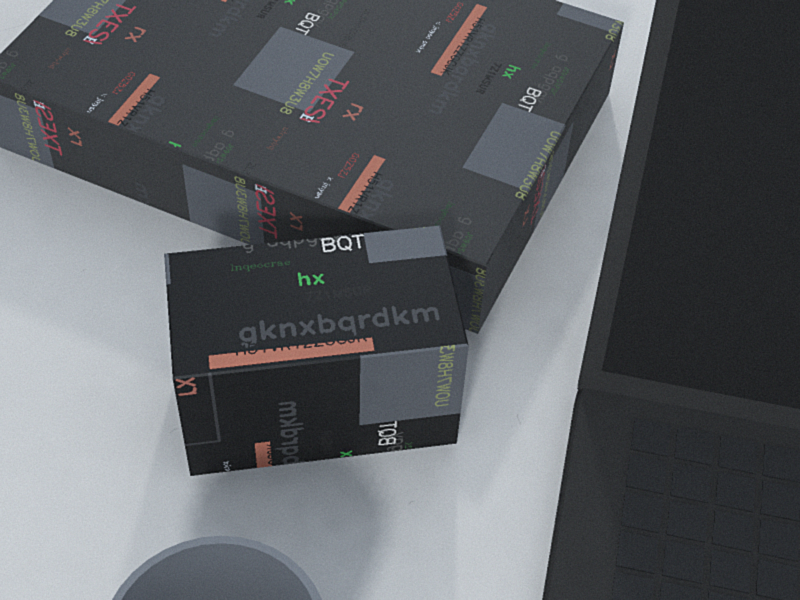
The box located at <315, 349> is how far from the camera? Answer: 52.9 cm
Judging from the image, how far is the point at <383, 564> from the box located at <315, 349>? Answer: 9.8 cm
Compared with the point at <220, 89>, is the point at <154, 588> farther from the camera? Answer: no
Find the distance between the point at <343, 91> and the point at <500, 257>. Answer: 11.9 cm
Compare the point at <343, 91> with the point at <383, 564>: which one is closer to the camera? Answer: the point at <383, 564>
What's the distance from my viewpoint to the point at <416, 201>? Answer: 61.1 cm
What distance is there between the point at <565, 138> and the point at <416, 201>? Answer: 9.4 cm
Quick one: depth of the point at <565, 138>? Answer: 65.7 cm
